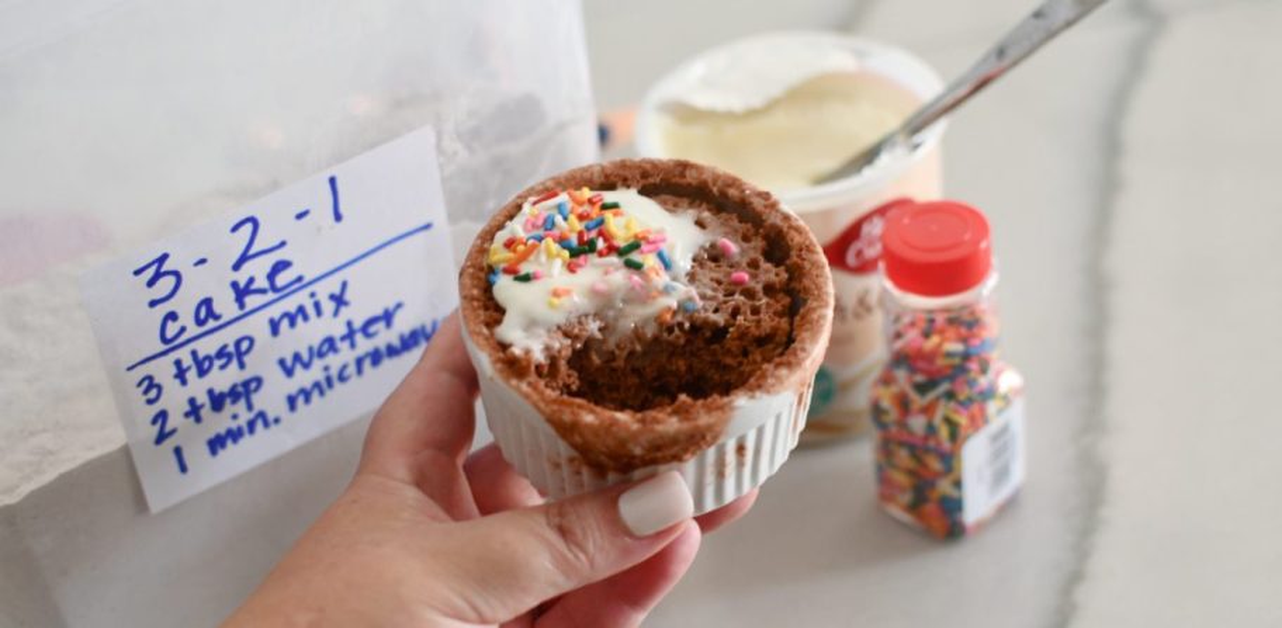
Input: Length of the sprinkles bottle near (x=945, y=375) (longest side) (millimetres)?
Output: 95
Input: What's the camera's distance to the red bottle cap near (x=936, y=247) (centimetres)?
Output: 62.4
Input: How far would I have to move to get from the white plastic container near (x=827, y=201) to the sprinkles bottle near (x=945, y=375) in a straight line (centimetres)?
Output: 6.0
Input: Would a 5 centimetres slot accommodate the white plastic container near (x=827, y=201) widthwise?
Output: nope
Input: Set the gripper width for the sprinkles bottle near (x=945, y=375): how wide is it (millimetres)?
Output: 39
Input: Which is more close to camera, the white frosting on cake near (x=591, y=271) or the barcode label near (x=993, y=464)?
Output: white frosting on cake
